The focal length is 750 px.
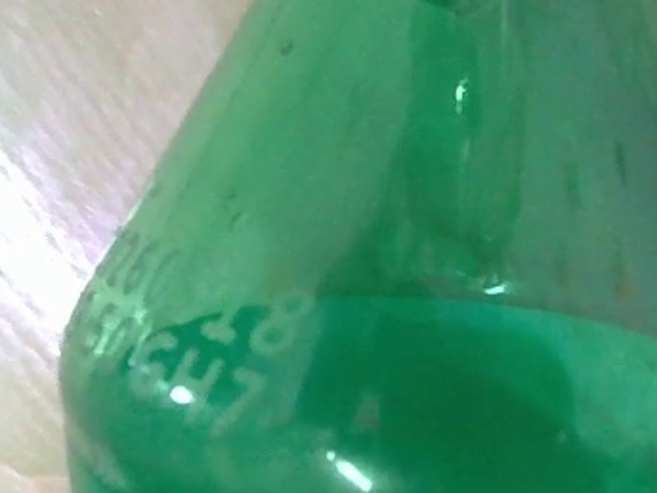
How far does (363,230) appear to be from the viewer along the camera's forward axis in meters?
0.06

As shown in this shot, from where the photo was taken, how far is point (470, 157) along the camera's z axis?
6.2cm

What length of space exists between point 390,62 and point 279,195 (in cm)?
1.6

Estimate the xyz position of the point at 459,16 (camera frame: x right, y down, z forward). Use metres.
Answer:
(0.012, -0.021, 0.069)

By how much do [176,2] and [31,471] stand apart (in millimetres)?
65

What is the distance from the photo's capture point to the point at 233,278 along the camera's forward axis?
5.8 centimetres

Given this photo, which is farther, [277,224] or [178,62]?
[178,62]

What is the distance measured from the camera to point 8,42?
9.6 cm

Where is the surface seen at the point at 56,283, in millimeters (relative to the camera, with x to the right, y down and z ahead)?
(-35, 5, 100)

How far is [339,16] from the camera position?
0.07 metres

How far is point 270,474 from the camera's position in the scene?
1.88 inches

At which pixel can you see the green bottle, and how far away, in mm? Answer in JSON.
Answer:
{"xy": [455, 459], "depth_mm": 47}

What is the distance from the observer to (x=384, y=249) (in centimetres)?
5.8

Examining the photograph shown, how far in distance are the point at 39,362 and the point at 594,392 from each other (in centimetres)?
7.7

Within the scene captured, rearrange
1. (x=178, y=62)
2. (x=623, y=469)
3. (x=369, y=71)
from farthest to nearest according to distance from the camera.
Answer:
(x=178, y=62) > (x=369, y=71) > (x=623, y=469)

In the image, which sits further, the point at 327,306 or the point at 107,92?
the point at 107,92

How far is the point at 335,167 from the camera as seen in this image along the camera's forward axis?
0.208 feet
